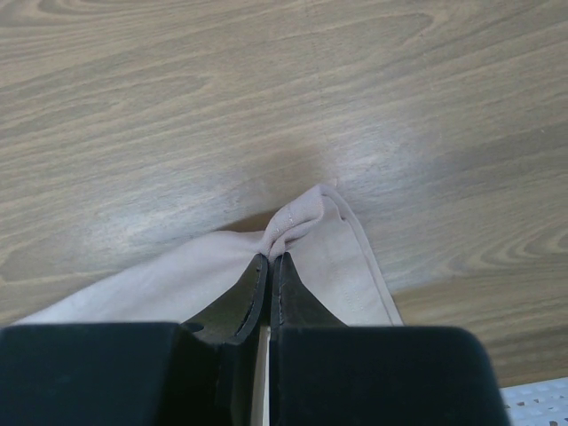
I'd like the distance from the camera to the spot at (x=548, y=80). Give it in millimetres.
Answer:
223 mm
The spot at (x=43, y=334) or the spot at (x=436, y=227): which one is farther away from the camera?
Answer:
the spot at (x=436, y=227)
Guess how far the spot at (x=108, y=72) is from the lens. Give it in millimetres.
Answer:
238 mm
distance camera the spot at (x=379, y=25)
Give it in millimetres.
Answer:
225 mm
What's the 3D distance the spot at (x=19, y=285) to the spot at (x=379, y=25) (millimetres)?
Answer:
314 mm
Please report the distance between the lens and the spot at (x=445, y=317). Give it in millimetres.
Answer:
242 mm
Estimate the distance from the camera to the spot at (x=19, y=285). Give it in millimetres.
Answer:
259 mm
